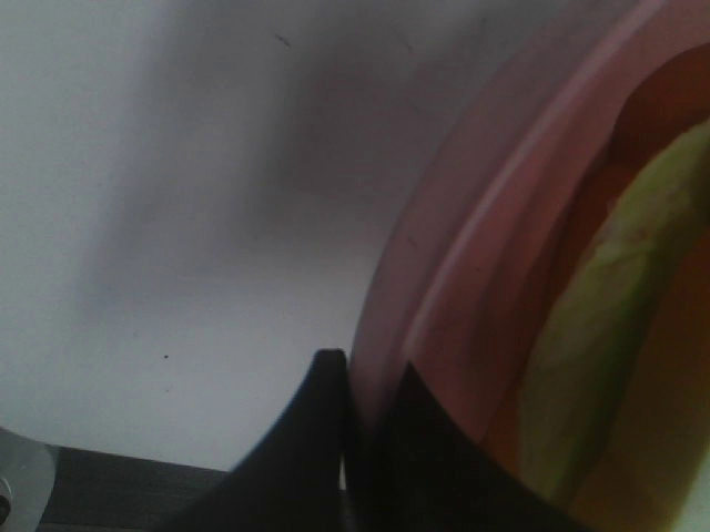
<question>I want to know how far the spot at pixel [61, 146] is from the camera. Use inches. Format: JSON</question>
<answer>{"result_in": 6.5}</answer>
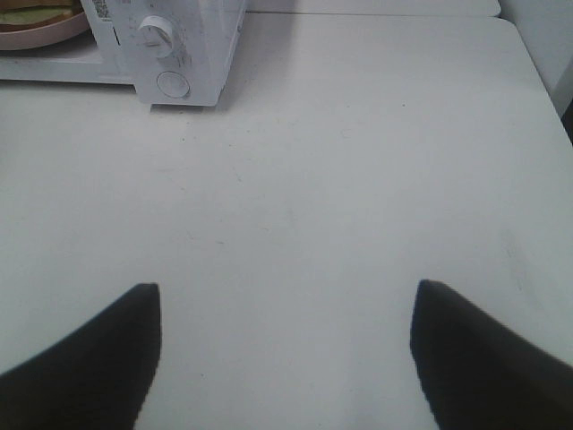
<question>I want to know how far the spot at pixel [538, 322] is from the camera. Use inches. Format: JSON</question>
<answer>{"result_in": 14.6}</answer>
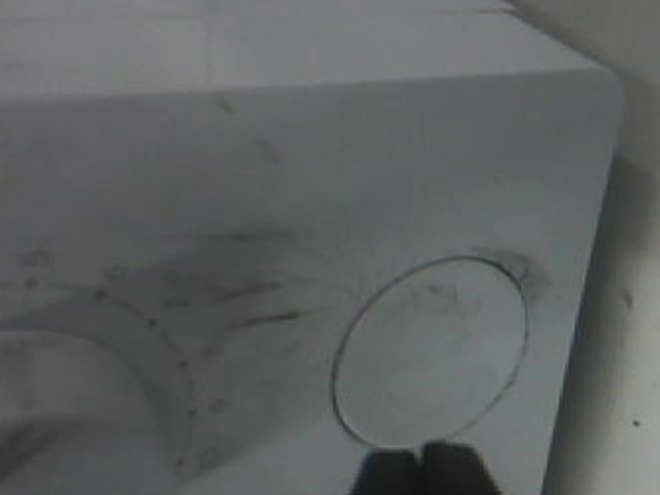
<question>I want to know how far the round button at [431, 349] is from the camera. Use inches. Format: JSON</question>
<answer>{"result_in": 6.2}</answer>
